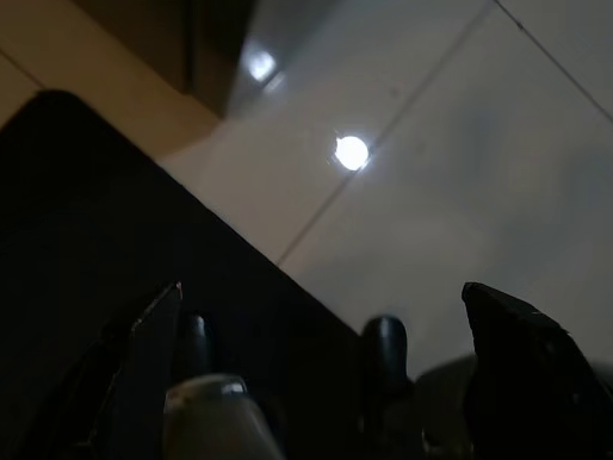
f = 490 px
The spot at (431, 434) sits 341 millimetres from the camera.
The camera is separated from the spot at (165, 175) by 641 millimetres.
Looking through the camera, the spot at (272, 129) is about 679 millimetres away.
